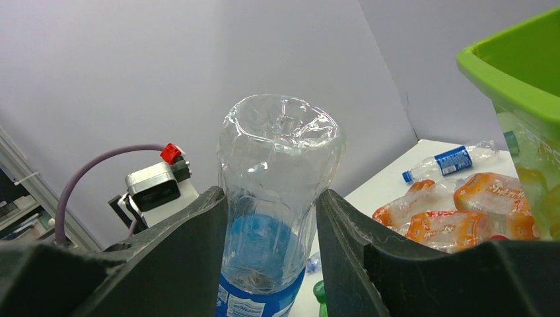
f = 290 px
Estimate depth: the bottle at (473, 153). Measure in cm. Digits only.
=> 74.0
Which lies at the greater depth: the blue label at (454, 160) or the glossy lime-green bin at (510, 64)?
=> blue label
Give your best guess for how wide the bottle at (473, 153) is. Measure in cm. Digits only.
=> 5.6
